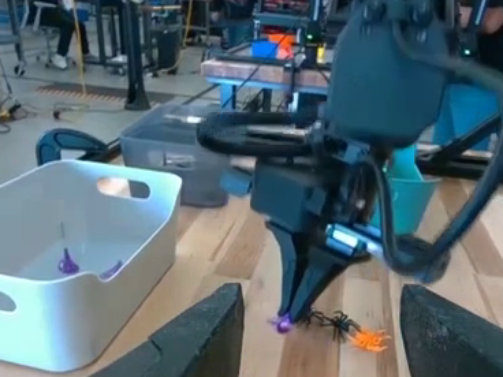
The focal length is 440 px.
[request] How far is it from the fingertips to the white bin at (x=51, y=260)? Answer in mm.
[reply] 390 mm
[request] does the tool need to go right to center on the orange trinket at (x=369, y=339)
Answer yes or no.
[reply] yes
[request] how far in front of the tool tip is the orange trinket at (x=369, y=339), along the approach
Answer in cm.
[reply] 21.0 cm
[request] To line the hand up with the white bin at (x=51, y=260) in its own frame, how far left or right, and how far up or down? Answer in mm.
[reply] left by 236 mm and down by 114 mm
